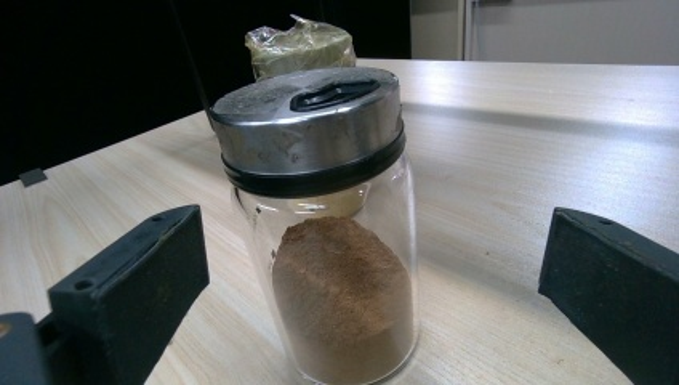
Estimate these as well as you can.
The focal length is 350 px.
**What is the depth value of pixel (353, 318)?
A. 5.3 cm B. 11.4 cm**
B

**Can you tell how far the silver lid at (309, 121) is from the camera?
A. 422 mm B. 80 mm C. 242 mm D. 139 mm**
B

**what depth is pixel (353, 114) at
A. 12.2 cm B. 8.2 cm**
B

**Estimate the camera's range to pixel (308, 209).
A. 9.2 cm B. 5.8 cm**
A

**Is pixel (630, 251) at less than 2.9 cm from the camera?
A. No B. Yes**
A

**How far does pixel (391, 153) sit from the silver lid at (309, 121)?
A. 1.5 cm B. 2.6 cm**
B

